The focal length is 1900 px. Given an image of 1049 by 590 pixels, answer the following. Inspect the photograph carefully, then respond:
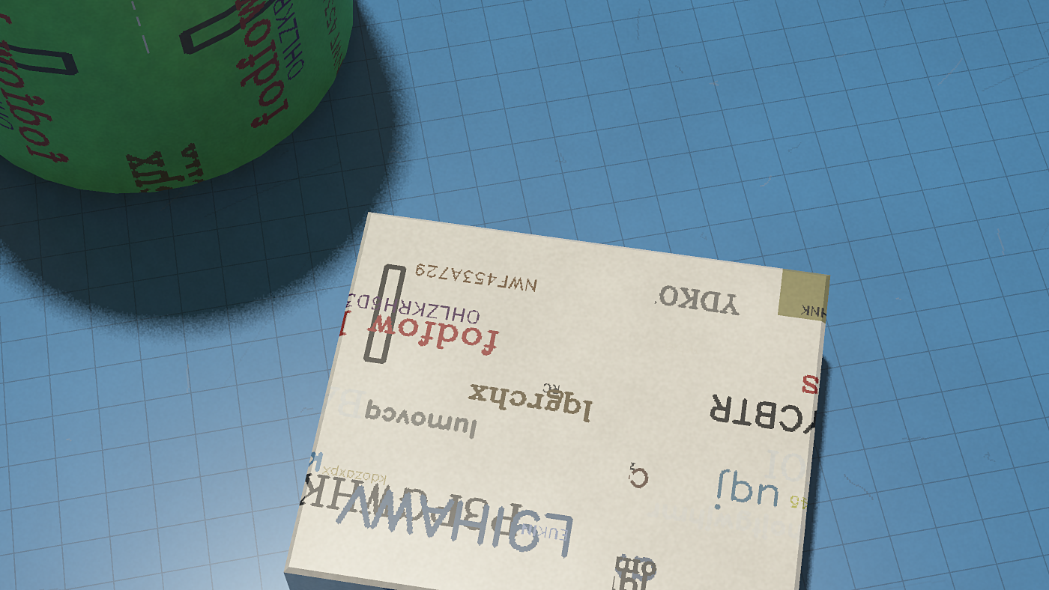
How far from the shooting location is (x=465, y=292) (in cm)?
33.4

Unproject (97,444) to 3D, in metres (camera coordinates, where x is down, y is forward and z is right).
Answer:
(0.027, 0.350, -0.078)

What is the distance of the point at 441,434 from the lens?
1.053ft

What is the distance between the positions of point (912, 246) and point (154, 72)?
0.481ft

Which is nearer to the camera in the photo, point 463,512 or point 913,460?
point 463,512

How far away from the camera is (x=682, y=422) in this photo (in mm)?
322

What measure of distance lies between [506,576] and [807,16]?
0.15 m

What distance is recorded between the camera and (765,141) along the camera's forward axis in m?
0.38

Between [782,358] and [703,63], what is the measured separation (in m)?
0.09

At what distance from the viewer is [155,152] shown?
0.36m

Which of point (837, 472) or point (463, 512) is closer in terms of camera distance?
point (463, 512)

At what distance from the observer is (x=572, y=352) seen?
12.91 inches

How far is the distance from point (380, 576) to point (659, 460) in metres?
0.05

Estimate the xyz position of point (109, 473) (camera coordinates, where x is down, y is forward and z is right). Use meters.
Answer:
(0.033, 0.347, -0.076)

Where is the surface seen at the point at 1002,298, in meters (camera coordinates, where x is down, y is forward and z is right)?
(0.001, 0.362, 0.091)

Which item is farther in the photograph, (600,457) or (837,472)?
(837,472)

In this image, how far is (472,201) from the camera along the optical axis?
37.4 centimetres

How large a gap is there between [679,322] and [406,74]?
9.1cm

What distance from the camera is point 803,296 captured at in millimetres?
333

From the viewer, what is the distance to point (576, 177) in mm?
376
